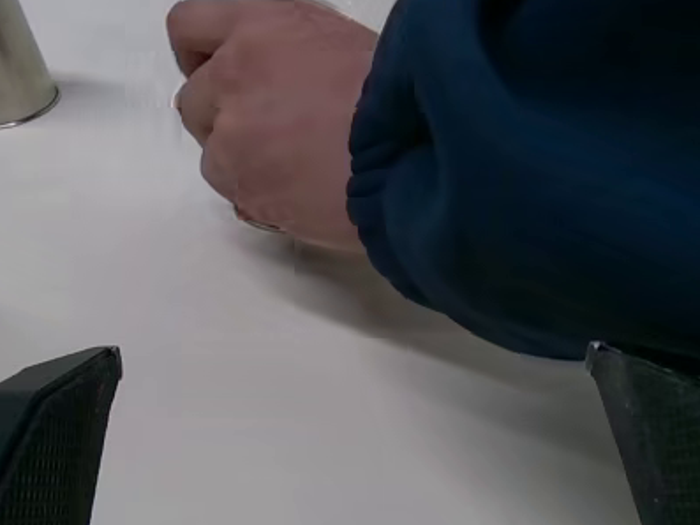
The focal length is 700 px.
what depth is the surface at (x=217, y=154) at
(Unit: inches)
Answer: About 8.6 in from the camera.
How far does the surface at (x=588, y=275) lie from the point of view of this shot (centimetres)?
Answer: I'd say 9.7 cm.
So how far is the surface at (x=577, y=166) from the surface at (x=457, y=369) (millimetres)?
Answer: My estimate is 133 mm.
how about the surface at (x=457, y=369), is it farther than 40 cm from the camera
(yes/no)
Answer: No
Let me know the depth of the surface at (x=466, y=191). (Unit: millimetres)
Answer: Looks like 109 mm.
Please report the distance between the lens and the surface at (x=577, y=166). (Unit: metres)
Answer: About 0.097 m.
